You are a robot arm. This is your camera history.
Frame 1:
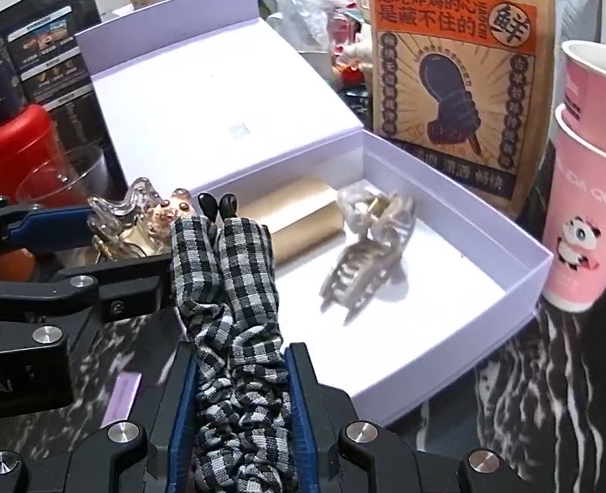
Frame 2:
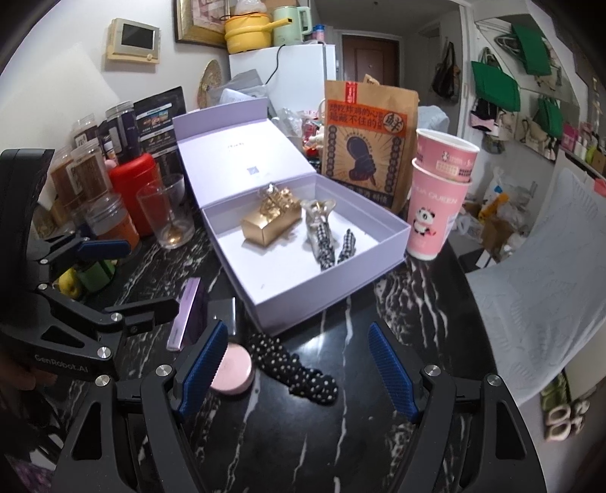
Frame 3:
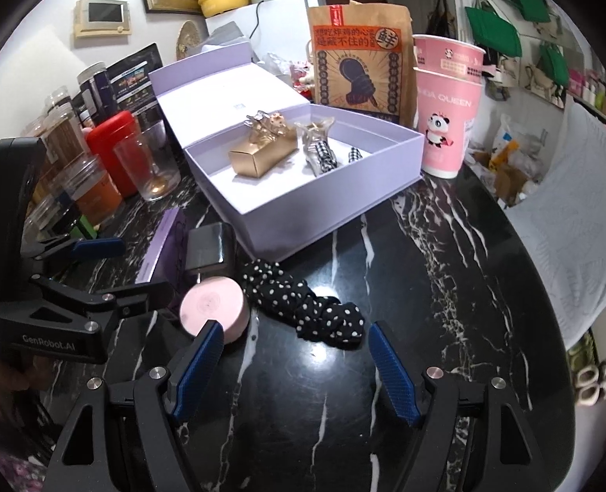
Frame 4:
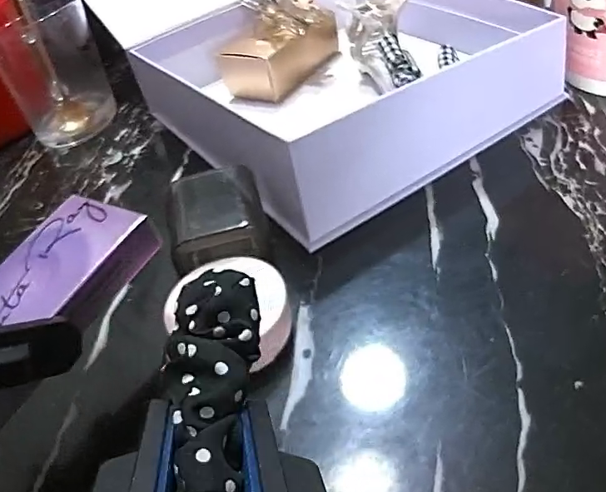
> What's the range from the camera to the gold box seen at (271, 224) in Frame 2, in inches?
~13.3 inches
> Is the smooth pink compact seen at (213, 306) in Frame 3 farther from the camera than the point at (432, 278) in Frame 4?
no
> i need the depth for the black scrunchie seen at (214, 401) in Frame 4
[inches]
~4.2 inches
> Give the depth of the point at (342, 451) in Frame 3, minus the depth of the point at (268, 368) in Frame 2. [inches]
-3.9 inches
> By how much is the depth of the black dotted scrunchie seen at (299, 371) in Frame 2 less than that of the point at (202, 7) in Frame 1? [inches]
8.9 inches
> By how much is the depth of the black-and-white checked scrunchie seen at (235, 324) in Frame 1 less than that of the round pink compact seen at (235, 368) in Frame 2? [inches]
3.1 inches
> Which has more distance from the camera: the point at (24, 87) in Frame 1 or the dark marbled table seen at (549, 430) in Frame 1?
the point at (24, 87) in Frame 1
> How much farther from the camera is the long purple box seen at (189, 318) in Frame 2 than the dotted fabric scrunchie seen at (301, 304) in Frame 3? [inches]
2.3 inches
